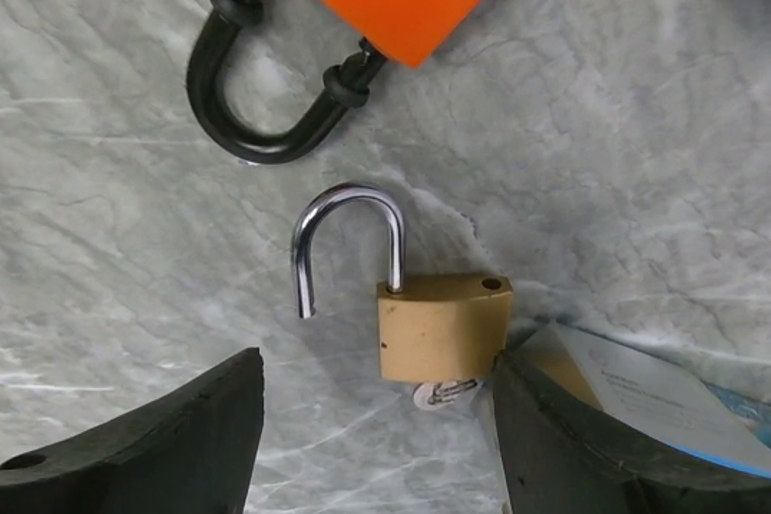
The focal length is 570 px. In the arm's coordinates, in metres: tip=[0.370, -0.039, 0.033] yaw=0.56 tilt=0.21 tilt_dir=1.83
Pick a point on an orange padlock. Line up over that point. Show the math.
Orange padlock: pixel (406, 2)
Where the gripper would land: (375, 335)
Gap right in the picture ≈ 0.008 m
Gap up in the picture ≈ 0.086 m
Picture right, in the arm's axes = (cos(yaw), sin(yaw)) = (cos(0.56), sin(0.56)) = (0.847, 0.531)
Picture up, in the arm's axes = (-sin(yaw), cos(yaw)) = (-0.531, 0.847)
Move = gap right × picture right + gap up × picture up = 0.008 × (0.847, 0.531) + 0.086 × (-0.531, 0.847) = (-0.039, 0.077) m
Goal = tip + move = (0.370, -0.039) + (-0.039, 0.077) = (0.331, 0.038) m
Length of the move = √((-0.039)² + 0.077²) = 0.086 m
Lined up to begin with (within 0.02 m)? 0.086 ≥ 0.02, so no
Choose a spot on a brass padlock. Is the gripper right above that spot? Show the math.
Brass padlock: pixel (444, 324)
Where the gripper would land: (375, 335)
Gap right in the picture ≈ 0.019 m
Gap up in the picture ≈ 0.006 m
Picture right, in the arm's axes = (cos(yaw), sin(yaw)) = (cos(0.56), sin(0.56)) = (0.847, 0.531)
Picture up, in the arm's axes = (-sin(yaw), cos(yaw)) = (-0.531, 0.847)
Move = gap right × picture right + gap up × picture up = 0.019 × (0.847, 0.531) + 0.006 × (-0.531, 0.847) = (0.013, 0.015) m
Goal = tip + move = (0.370, -0.039) + (0.013, 0.015) = (0.383, -0.024) m
Length of the move = √(0.013² + 0.015²) = 0.01985 m
Lined up (within 0.02 m)? 0.01985 < 0.02, so yes
